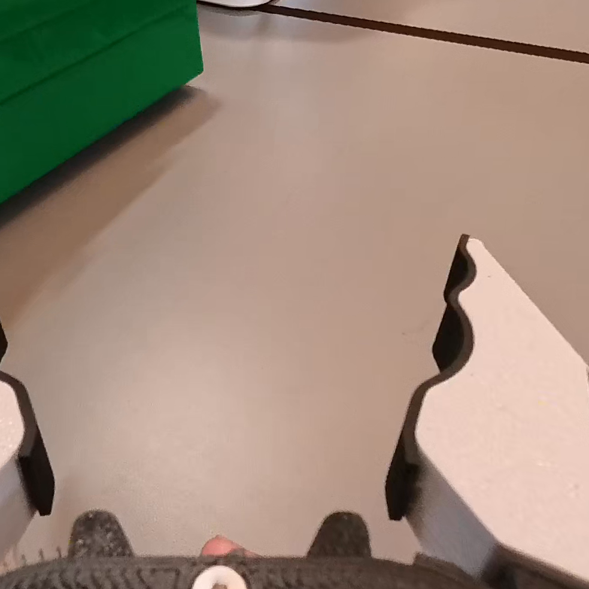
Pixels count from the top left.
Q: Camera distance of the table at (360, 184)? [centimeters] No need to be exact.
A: approx. 30 cm
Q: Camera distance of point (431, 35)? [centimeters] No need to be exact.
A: approx. 44 cm
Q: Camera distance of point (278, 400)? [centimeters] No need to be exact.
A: approx. 21 cm
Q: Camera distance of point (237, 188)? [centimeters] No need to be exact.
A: approx. 29 cm
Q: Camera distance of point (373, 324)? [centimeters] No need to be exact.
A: approx. 24 cm
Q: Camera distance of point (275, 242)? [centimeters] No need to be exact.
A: approx. 27 cm
